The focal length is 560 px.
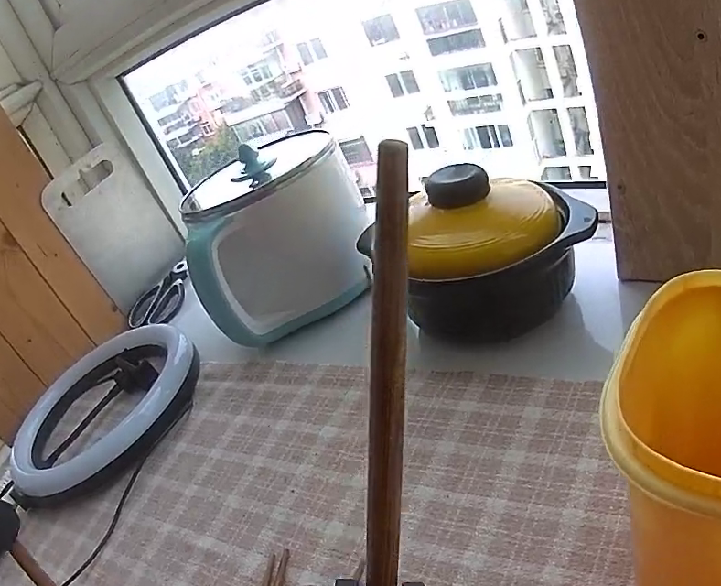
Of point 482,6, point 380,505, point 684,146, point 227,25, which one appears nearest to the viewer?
point 380,505

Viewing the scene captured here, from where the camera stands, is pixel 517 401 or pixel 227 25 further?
pixel 227 25

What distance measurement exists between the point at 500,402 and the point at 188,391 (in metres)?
0.310

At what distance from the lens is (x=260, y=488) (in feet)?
1.296

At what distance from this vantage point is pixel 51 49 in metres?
0.642

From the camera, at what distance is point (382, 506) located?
0.317 feet

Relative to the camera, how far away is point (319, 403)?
45.0cm

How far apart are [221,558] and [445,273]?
258mm

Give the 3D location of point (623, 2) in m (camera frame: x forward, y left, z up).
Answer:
(0.339, -0.181, 0.224)

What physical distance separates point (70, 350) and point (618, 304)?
2.098ft

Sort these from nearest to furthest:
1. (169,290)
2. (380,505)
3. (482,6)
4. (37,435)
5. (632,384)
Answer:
(380,505)
(632,384)
(482,6)
(37,435)
(169,290)

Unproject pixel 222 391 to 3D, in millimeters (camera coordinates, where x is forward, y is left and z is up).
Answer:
(519, 131, -90)

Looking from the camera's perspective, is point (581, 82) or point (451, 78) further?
point (451, 78)

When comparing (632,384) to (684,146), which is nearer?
(632,384)

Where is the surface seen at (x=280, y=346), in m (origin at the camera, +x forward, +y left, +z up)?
(0.544, 0.078, -0.051)

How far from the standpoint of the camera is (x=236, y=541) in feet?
1.182

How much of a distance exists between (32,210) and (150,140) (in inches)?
8.00

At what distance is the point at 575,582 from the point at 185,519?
0.963 feet

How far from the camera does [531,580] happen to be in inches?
10.36

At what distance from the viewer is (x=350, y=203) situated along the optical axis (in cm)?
54.4

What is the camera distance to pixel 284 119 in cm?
68.7

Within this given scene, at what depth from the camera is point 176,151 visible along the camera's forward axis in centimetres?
79.1

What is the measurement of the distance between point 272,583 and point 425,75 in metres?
0.512
